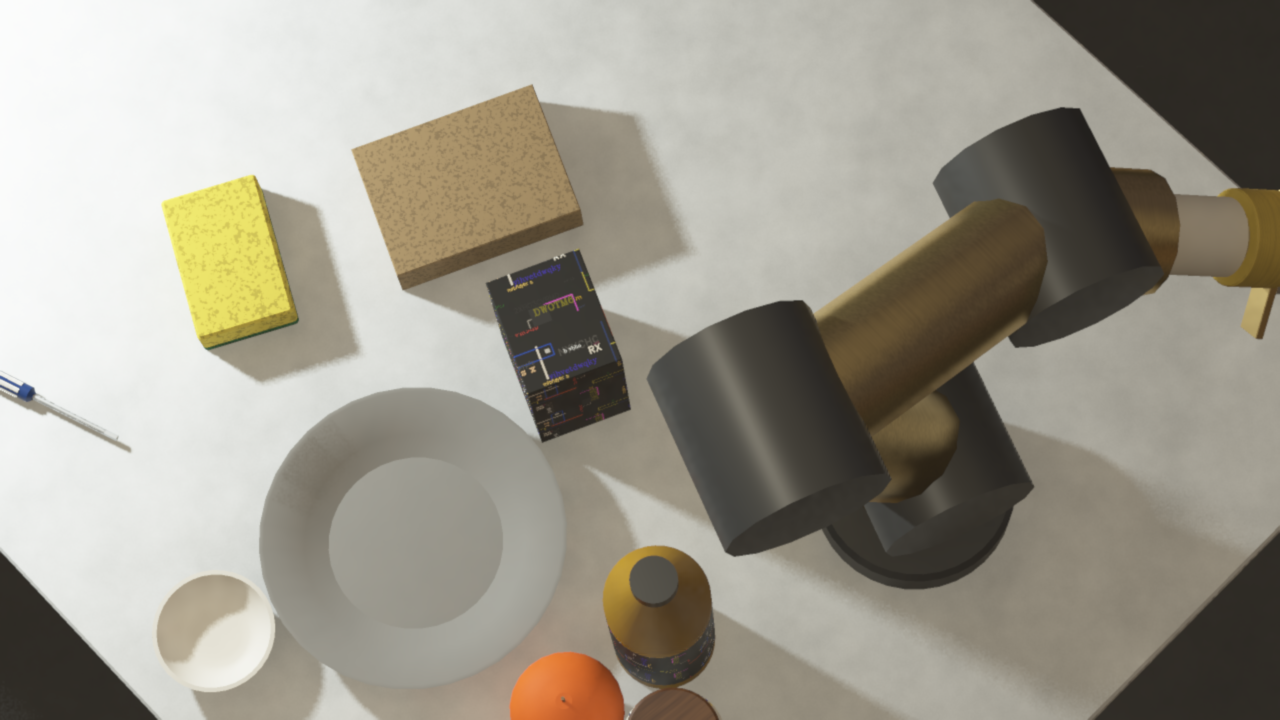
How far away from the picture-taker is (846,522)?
2.033 metres

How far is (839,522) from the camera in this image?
203.3cm

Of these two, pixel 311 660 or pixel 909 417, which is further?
pixel 311 660

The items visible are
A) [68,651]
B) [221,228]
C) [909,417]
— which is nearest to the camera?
[909,417]

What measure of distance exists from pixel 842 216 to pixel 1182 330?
248 mm

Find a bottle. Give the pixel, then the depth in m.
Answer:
(660, 616), 1.888 m

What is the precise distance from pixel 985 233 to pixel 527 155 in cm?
42.7

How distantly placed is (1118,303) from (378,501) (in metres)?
0.534

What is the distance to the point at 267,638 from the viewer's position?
2.047 m

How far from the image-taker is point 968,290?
1777 mm

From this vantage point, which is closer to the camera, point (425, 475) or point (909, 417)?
point (909, 417)

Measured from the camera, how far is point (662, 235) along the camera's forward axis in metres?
2.131

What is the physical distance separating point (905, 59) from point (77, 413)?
0.633 meters

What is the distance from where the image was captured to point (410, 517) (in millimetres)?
2078

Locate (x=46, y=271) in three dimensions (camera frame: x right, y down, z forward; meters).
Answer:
(-0.418, -0.062, 2.142)

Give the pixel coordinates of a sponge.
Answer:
(229, 262)

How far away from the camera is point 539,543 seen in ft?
6.752

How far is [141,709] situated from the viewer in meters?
2.718

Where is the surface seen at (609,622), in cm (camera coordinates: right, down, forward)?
(-1.9, 16.6, 191.8)
